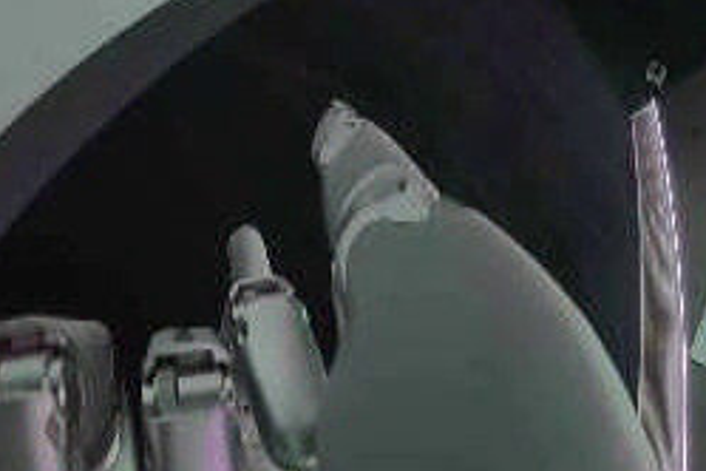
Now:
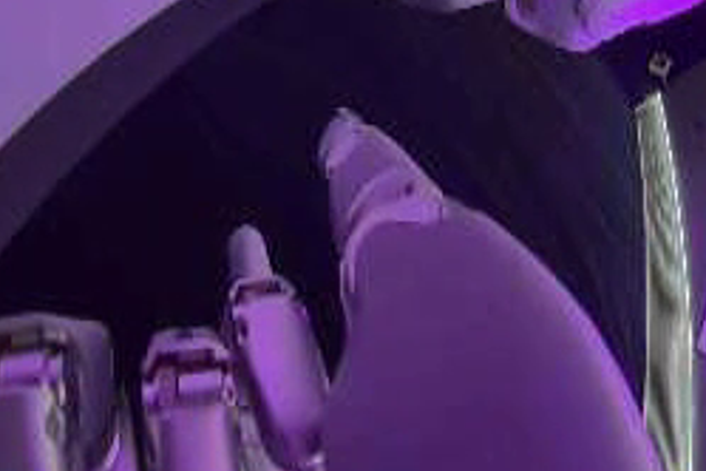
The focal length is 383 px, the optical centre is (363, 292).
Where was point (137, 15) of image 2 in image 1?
[128, 15]
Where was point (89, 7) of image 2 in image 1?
[79, 5]
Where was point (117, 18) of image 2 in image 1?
[107, 17]
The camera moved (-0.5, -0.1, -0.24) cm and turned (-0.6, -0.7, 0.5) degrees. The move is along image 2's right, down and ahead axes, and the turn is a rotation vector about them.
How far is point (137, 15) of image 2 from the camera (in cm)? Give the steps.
In image 1: (128, 15)
Lens distortion: too large to triangulate
Depth by eye ≈ 20.8 cm
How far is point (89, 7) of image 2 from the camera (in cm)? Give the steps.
In image 1: (79, 5)
Lens distortion: too large to triangulate
Depth by eye ≈ 16.2 cm
